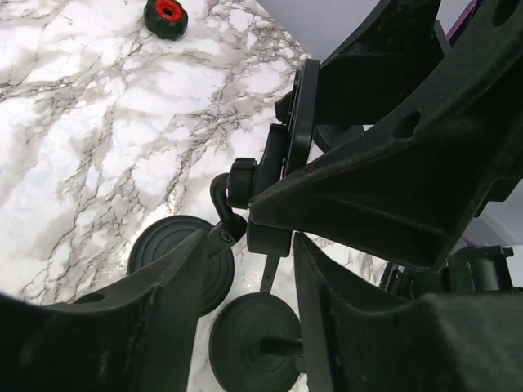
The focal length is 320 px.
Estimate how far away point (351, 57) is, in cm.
16.1
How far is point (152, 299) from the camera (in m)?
0.076
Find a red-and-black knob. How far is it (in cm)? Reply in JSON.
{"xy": [166, 18], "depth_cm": 42.6}
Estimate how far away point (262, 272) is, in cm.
38.9
